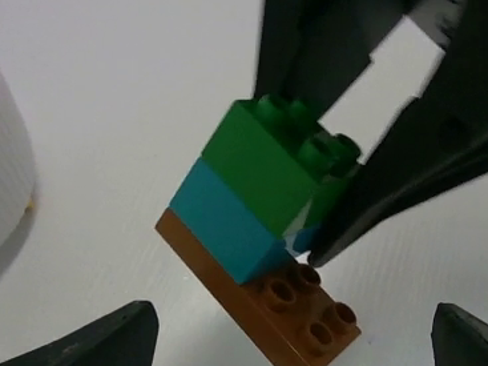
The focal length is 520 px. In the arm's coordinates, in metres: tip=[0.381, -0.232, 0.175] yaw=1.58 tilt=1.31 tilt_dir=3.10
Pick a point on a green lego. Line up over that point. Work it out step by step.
Green lego: pixel (289, 169)
Going straight down, the gripper lands at: (291, 314)
Gap right in the image ≈ -0.006 m
Gap up in the image ≈ 0.028 m
Image right, in the arm's axes = (cos(yaw), sin(yaw)) = (cos(1.58), sin(1.58)) = (-0.009, 1.000)
Image up, in the arm's axes = (-sin(yaw), cos(yaw)) = (-1.000, -0.009)
Move = gap right × image right + gap up × image up = -0.006 × (-0.009, 1.000) + 0.028 × (-1.000, -0.009) = (-0.028, -0.006) m
New position = tip + move = (0.381, -0.232) + (-0.028, -0.006) = (0.353, -0.238) m
Distance to move = √((-0.028)² + (-0.006)²) = 0.029 m
Lined up before the move (within 0.02 m)? 0.029 ≥ 0.02, so no
